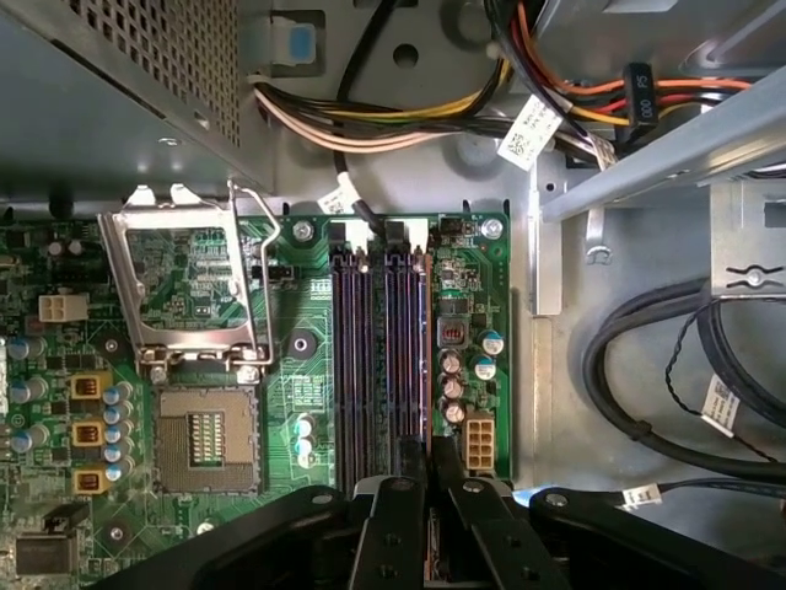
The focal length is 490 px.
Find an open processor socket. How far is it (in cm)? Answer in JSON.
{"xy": [203, 435], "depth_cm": 18.8}
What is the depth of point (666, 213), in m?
0.194
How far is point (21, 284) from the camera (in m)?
0.187
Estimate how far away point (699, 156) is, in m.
0.090
